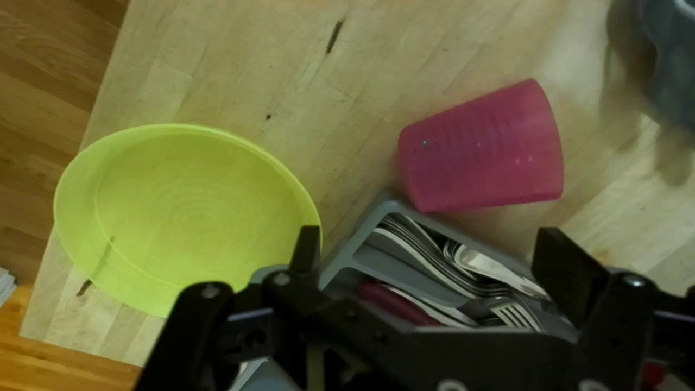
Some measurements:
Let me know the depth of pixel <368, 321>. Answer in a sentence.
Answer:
It's about 0.090 m away.
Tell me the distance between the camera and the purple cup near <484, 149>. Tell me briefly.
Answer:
Maybe 0.198 m.
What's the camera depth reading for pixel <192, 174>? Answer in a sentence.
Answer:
It's roughly 0.284 m from the lens.
